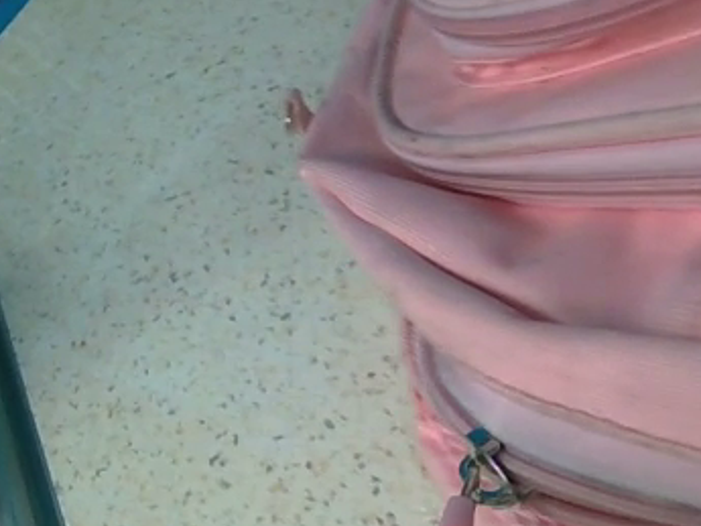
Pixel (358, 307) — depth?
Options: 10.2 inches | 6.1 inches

10.2 inches

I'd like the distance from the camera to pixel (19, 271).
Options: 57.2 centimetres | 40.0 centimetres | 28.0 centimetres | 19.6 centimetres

40.0 centimetres

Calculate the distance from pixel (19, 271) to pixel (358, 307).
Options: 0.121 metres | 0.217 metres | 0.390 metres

0.217 metres

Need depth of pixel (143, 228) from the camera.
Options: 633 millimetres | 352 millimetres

352 millimetres

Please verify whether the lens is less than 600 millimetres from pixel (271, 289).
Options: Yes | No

Yes

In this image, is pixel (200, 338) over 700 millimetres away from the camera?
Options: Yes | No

No

